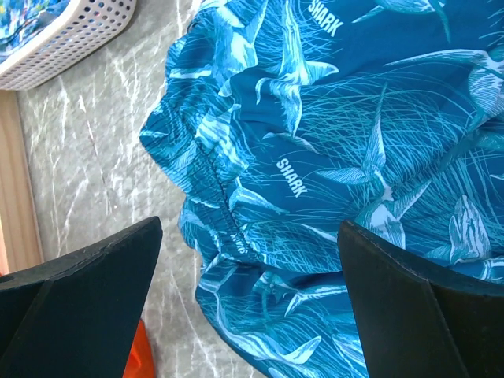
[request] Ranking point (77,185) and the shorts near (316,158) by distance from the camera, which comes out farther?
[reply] The more distant is point (77,185).
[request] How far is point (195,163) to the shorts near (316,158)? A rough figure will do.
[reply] 10 centimeters
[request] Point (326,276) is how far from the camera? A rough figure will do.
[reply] Its depth is about 21 centimeters.
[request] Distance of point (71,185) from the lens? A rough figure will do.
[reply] Depth: 48 centimeters.
